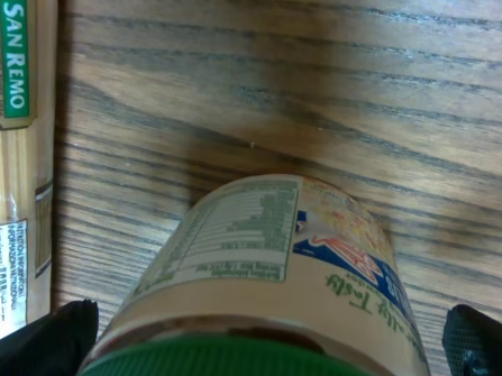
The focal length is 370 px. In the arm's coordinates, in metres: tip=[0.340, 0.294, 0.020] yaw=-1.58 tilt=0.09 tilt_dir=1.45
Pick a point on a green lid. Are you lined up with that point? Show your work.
Green lid: pixel (216, 363)
Where the gripper would land: (278, 265)
Offset right in the image ≈ -0.004 m
Offset up in the image ≈ 0.026 m, after correcting for the viewing angle (in raw pixels, the point is below the landing spot)
Image right, in the arm's axes = (cos(yaw), sin(yaw)) = (cos(-1.58), sin(-1.58)) = (-0.009, -1.000)
Image up, in the arm's axes = (-sin(yaw), cos(yaw)) = (1.000, -0.009)
Move = offset right × image right + offset up × image up = -0.004 × (-0.009, -1.000) + 0.026 × (1.000, -0.009) = (0.026, 0.004) m
Goal = tip + move = (0.340, 0.294) + (0.026, 0.004) = (0.366, 0.298) m
Length of the move = √(0.026² + 0.004²) = 0.026 m
Lined up (within 0.02 m)? 0.026 ≥ 0.02, so no
